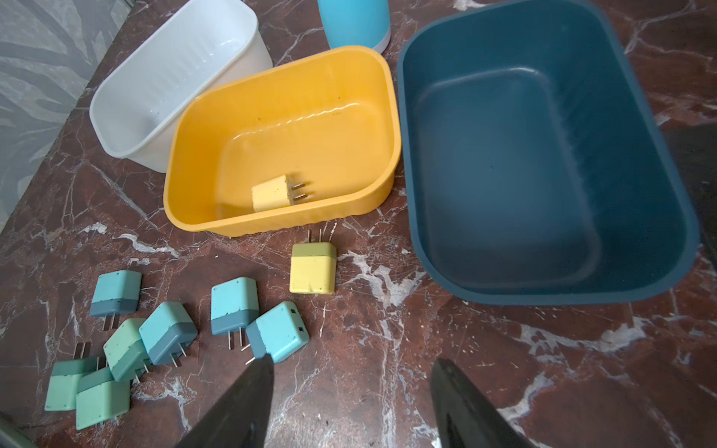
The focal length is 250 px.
<question>Please estimate how far the teal plug at [277, 335] lies ahead of the gripper tips along its pointing axis.</question>
<answer>4.0 in</answer>
<question>I'm teleoperating. How do I nudge the gripper in its own frame to get to the yellow storage box at [304, 122]?</question>
<answer>2.4 in left, then 2.1 in up, then 11.1 in forward</answer>
<question>How much reach is still needed along the approach axis to get level with the dark blue bin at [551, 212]?</question>
<answer>5.6 in</answer>
<question>Horizontal alignment with the dark blue bin requires moving which way, left or right?</question>
<answer>right</answer>
<question>For this image, determine the depth of the pale yellow plug at [272, 195].</question>
<answer>10.7 in</answer>
<question>Does the extended centerline of the gripper come within 2 in of the teal plug at [277, 335]?</question>
<answer>no</answer>
<question>Looking at the image, is the pale yellow plug at [272, 195] situated on the gripper's left or right?</question>
<answer>left</answer>
